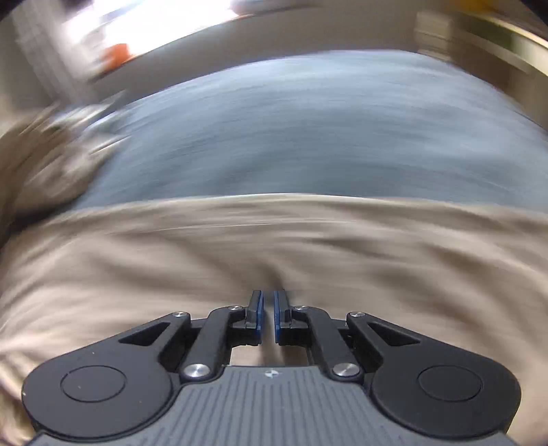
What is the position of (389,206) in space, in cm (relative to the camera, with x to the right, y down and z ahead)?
(9.1, -3.0, 19.2)

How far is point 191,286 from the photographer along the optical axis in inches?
7.47

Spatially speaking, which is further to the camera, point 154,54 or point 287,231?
point 154,54

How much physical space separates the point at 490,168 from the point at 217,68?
1.311 metres

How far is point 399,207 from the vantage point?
0.190 metres

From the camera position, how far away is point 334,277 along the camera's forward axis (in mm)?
169

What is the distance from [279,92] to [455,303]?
0.386 meters

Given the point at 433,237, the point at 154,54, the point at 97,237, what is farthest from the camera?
the point at 154,54

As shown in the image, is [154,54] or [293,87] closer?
[293,87]

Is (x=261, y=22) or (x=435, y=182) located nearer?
(x=435, y=182)

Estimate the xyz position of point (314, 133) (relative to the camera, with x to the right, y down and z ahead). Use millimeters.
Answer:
(46, -123, 274)

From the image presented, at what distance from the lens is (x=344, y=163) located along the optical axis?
23.5 cm

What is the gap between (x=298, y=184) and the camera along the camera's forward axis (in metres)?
0.230

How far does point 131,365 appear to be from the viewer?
5.6cm

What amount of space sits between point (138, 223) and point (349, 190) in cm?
21.3

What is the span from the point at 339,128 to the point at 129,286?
0.887ft

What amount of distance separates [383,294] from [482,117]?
0.323m

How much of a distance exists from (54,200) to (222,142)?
1.096 feet

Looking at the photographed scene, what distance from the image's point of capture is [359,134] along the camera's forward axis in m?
0.258

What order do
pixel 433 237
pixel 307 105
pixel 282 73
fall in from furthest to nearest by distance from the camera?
pixel 282 73
pixel 307 105
pixel 433 237

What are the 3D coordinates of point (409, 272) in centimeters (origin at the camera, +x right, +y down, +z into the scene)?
(9.0, 1.9, 15.8)

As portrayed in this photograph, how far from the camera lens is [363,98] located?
0.308 metres

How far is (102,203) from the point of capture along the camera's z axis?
1.004 feet
